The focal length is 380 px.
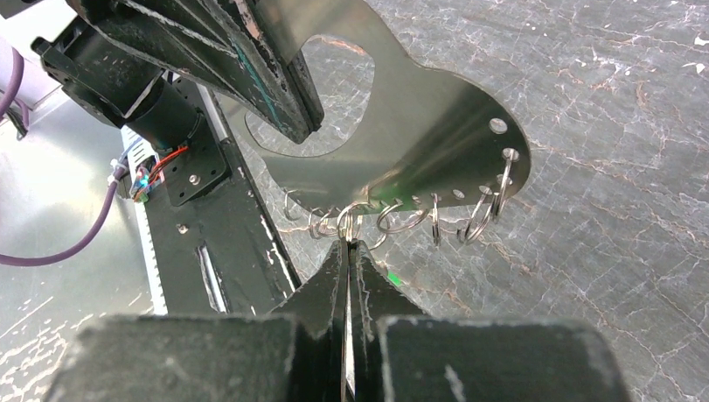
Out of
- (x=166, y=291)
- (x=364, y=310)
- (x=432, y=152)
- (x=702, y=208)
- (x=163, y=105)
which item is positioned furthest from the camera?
(x=163, y=105)

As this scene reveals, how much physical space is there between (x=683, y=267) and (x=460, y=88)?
22.4 centimetres

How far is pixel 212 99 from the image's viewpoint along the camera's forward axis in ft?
1.48

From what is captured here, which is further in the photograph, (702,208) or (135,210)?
(135,210)

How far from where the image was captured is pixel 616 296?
224 mm

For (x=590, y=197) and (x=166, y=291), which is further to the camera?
(x=166, y=291)

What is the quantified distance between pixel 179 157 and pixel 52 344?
0.22 meters

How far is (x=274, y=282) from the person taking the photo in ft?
1.02

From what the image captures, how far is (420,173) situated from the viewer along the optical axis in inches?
4.46

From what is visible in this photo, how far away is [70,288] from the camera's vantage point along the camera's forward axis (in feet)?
1.27

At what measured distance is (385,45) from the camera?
0.09 meters

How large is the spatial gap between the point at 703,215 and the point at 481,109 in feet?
0.76

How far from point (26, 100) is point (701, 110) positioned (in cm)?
84.4

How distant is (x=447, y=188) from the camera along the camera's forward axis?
4.40 inches

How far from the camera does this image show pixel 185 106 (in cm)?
40.3

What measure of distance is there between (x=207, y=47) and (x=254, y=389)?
119mm

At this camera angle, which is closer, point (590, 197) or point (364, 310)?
point (364, 310)

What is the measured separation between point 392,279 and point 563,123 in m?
0.18

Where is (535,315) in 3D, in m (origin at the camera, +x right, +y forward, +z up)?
(0.113, 0.234, -0.072)

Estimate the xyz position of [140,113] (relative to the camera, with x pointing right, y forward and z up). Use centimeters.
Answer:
(-20.8, 36.5, 8.5)

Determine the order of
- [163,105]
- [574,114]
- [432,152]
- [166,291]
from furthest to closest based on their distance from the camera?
[163,105]
[166,291]
[574,114]
[432,152]

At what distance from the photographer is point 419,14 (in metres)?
0.40

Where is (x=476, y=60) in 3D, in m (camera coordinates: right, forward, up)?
(0.111, 0.342, 0.127)
